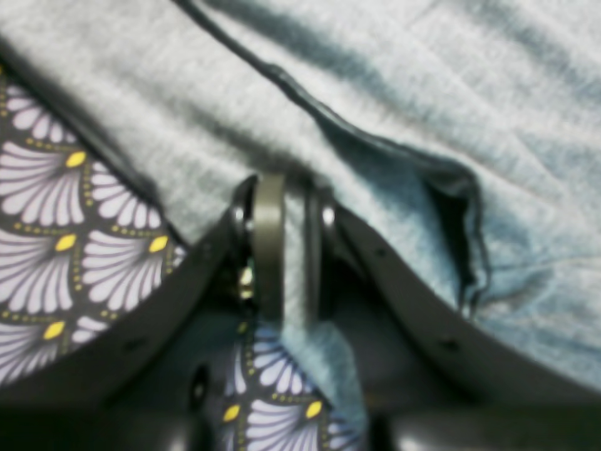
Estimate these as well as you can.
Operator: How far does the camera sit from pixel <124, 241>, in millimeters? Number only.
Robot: 111
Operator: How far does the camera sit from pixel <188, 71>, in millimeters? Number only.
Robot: 114
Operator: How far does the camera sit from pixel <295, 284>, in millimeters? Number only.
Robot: 104
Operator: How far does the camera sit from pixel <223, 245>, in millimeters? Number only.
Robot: 85
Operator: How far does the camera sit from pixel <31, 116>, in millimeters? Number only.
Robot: 111
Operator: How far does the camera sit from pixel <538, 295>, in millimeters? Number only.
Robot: 111
